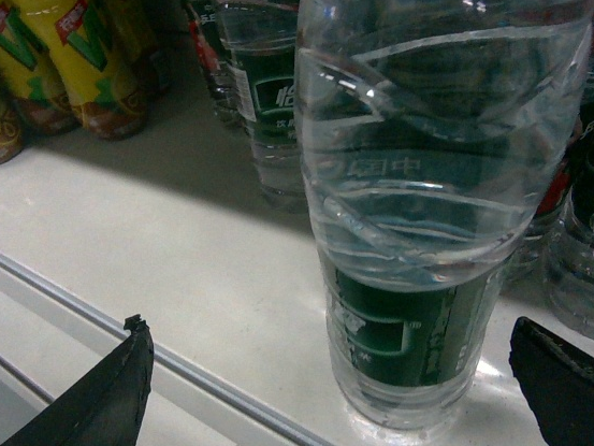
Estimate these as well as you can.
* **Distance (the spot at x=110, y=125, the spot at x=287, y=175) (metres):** 0.207
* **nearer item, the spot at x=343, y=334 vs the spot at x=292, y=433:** spot at x=343, y=334
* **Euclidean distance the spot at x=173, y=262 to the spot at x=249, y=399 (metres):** 0.115
